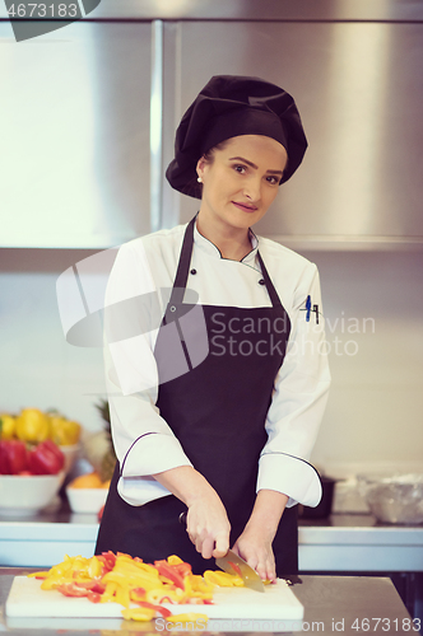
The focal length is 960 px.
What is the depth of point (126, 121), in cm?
272.0
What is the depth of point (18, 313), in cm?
306.4
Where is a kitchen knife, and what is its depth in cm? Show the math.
Location: (236, 566)
Edges: (180, 517), (264, 590)
Apparent size = sqrt((264 - 180)^2 + (590 - 517)^2) = 111 px
Physical size ≈ 20.6 cm
Depth = focal length * physical size / apparent size = 960 * 20.6 / 111 = 178.2 cm
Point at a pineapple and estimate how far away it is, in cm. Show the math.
Location: (101, 445)
Edges: (101, 400), (102, 481)
Apparent size = sqrt((102 - 101)^2 + (481 - 400)^2) = 81 px
Physical size ≈ 24.4 cm
Depth = focal length * physical size / apparent size = 960 * 24.4 / 81 = 289.2 cm
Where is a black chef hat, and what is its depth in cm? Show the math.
Location: (233, 121)
Edges: (175, 149), (293, 102)
Apparent size = sqrt((293 - 175)^2 + (149 - 102)^2) = 127 px
Physical size ≈ 27.6 cm
Depth = focal length * physical size / apparent size = 960 * 27.6 / 127 = 208.6 cm
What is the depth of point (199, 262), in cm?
215.8
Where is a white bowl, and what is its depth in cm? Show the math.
Location: (87, 499)
Edges: (68, 499), (105, 499)
Apparent size = 105 - 68 = 37 px
Physical size ≈ 10.5 cm
Depth = focal length * physical size / apparent size = 960 * 10.5 / 37 = 272.4 cm
